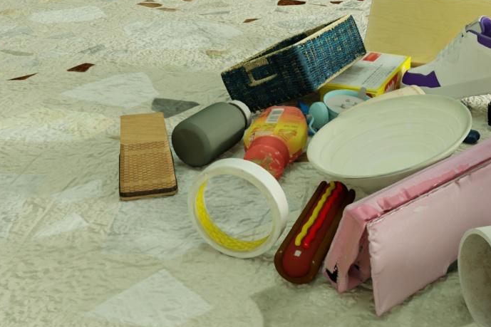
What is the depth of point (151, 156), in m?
0.71
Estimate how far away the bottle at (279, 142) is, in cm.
79.2
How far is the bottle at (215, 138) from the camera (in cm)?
80.9
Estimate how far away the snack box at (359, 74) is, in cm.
103.1
